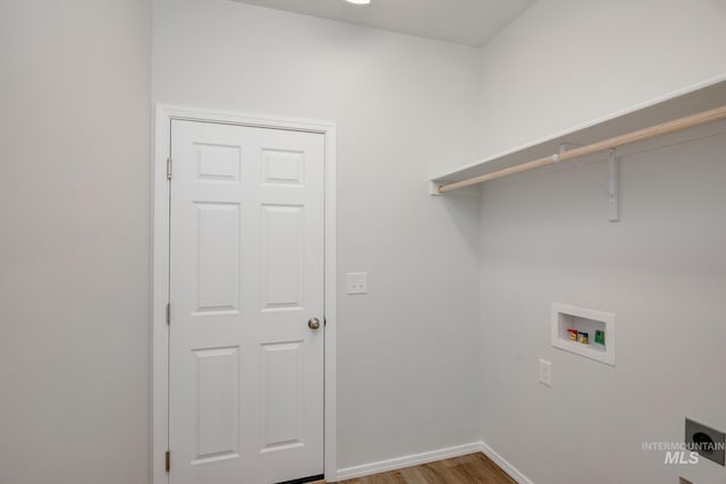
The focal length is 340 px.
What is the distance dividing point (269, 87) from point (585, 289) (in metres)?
1.93

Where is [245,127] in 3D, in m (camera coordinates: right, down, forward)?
(-0.64, -0.63, 1.88)

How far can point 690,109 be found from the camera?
3.57ft

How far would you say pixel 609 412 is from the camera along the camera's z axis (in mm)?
1488

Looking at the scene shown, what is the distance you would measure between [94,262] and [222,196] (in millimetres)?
774

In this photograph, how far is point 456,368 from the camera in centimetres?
227

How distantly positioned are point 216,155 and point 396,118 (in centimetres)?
110

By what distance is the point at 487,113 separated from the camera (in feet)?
7.50

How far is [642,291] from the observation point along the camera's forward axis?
4.49 feet

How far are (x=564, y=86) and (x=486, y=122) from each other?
0.59m

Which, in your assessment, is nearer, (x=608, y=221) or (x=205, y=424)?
(x=608, y=221)

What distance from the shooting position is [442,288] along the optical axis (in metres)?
2.24

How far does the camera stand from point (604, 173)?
4.94 ft

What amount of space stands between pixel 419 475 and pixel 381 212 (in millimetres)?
1602

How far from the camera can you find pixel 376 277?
6.95 ft

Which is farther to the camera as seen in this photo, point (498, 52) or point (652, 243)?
point (498, 52)

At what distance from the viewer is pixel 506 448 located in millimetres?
2094

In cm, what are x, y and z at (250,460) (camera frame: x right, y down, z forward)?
(-62, 120, 188)

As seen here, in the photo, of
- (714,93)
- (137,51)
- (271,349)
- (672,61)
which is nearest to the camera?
(714,93)

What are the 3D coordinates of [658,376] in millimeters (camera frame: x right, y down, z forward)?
(1132, 517, 1313)

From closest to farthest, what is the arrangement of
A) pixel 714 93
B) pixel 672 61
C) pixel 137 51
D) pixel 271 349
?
pixel 714 93 → pixel 672 61 → pixel 137 51 → pixel 271 349

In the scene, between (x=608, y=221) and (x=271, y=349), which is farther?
(x=271, y=349)

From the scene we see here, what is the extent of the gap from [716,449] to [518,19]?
7.19ft
